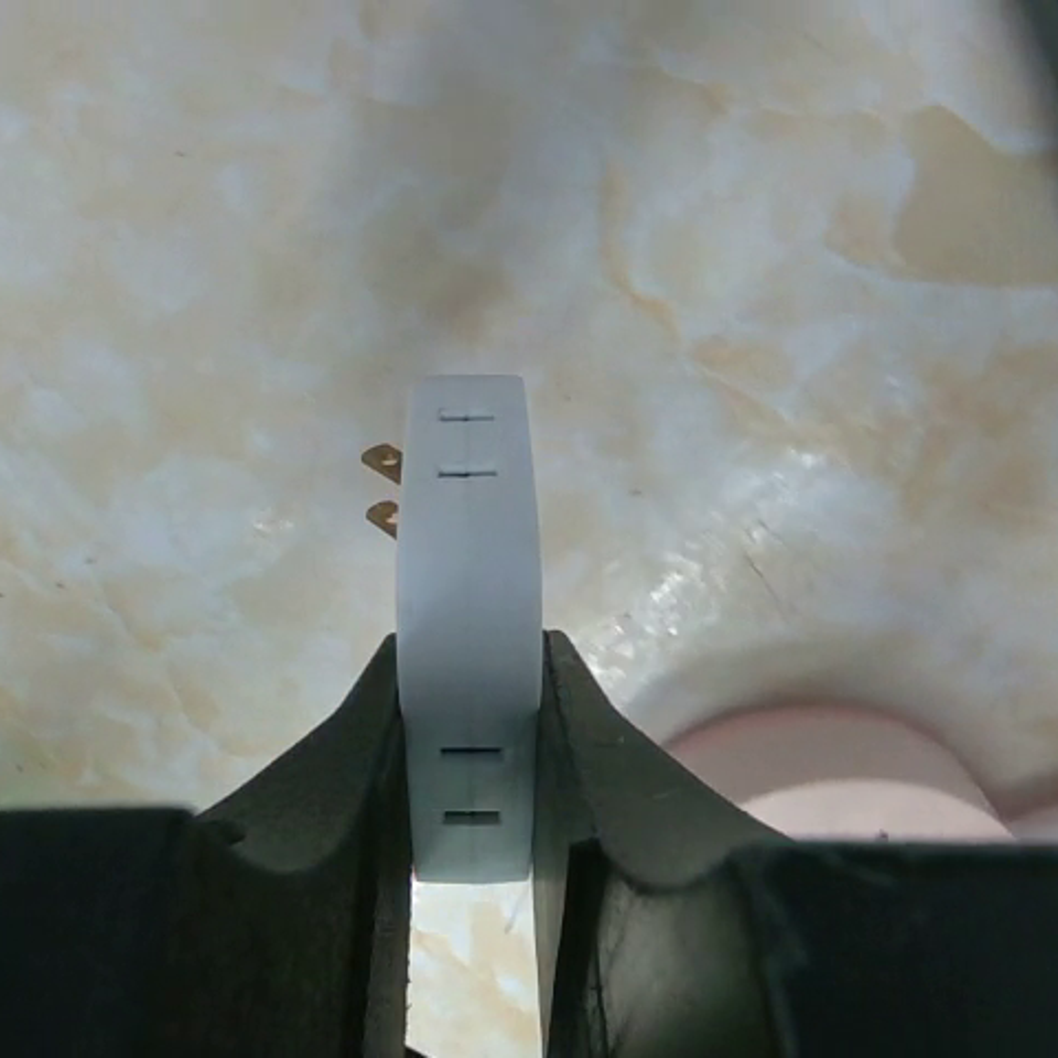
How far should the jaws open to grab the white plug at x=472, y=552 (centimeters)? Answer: 1.6 centimeters.
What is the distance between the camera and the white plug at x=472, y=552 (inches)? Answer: 4.2 inches.
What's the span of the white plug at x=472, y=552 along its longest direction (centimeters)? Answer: 6.7 centimeters.
